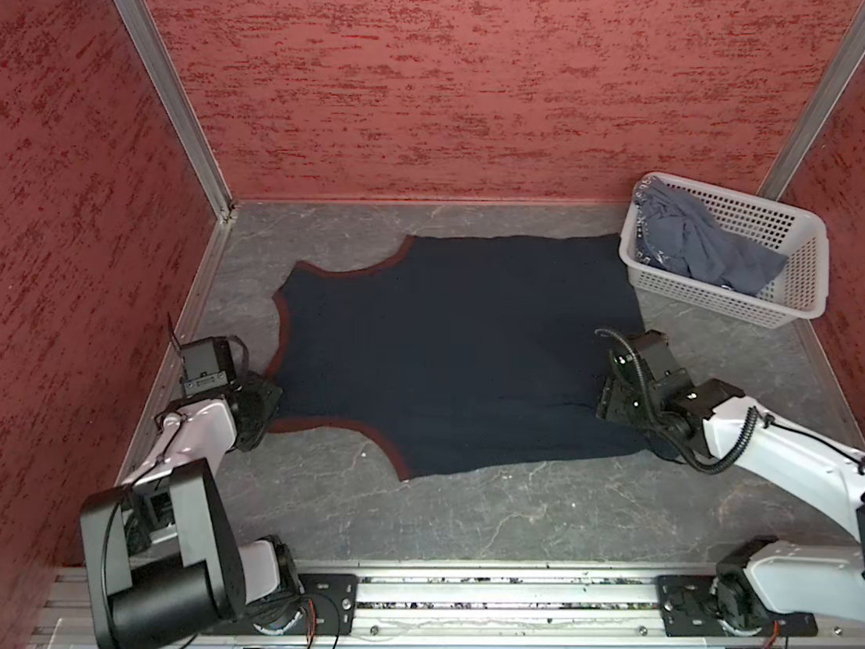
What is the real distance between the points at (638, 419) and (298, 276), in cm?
68.5
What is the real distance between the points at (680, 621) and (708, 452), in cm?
28.7
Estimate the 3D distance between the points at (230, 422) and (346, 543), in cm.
29.8
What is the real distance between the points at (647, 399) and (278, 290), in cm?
71.1
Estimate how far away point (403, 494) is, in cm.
84.8
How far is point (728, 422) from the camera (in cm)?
59.5
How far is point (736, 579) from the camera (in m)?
0.665
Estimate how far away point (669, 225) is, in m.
1.040
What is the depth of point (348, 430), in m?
0.912
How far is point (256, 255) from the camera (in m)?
1.152
